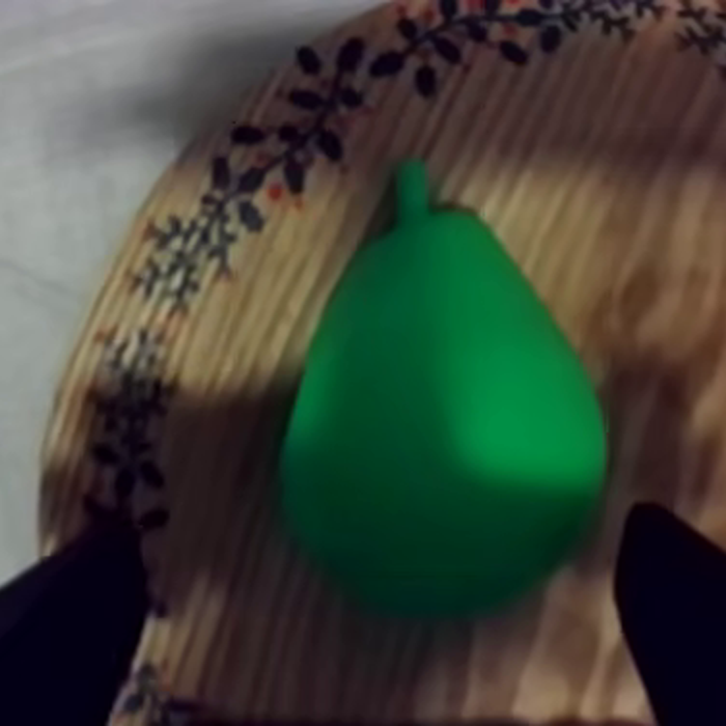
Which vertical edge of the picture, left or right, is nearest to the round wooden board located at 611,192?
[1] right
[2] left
1
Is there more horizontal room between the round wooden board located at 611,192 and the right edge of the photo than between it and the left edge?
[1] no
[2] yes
1
